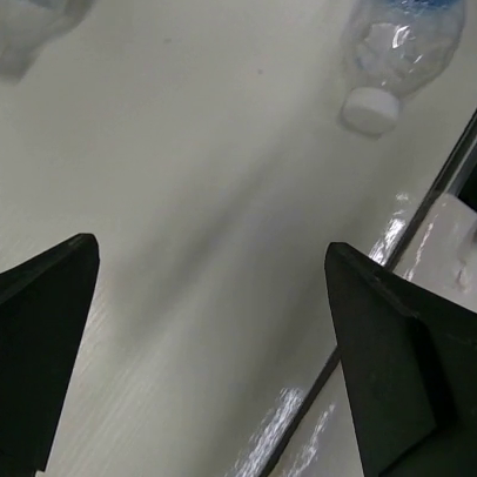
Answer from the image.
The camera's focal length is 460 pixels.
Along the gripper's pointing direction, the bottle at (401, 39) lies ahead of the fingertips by 0.208 metres.
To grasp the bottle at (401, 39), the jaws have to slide right.
